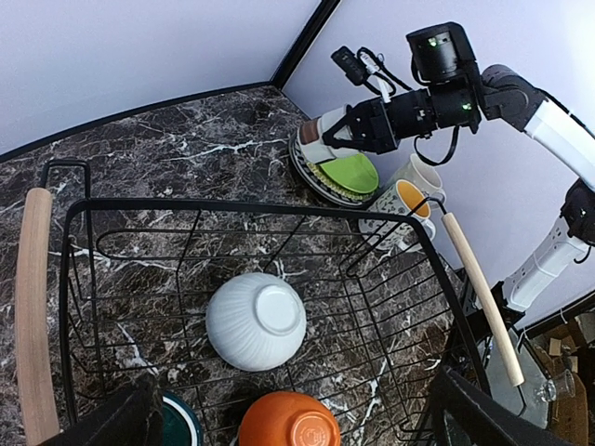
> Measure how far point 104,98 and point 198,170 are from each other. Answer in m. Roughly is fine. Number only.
0.21
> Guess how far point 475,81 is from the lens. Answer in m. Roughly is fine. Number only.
0.29
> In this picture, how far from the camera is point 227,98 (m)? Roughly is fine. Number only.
0.65
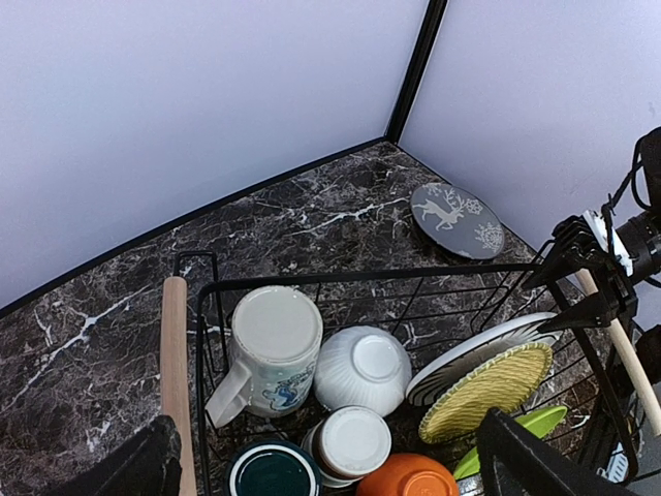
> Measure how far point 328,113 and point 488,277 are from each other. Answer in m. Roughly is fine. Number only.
0.44
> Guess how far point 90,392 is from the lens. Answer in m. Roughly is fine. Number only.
0.34
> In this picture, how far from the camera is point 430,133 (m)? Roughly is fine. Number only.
0.83
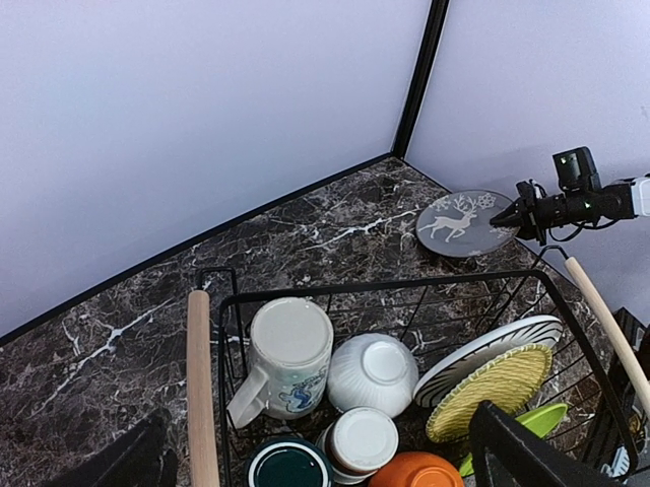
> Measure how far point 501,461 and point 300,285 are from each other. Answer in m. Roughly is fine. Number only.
0.48
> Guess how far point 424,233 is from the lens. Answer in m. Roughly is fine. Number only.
0.65
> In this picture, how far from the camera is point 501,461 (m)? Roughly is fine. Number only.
0.07
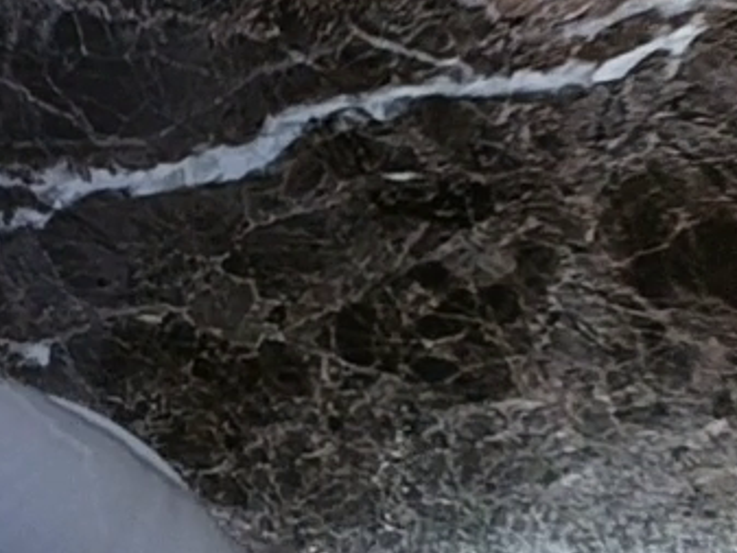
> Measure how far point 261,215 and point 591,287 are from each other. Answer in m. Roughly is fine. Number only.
0.07
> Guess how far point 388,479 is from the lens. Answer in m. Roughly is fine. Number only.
0.16
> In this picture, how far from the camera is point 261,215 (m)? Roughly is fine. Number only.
0.15
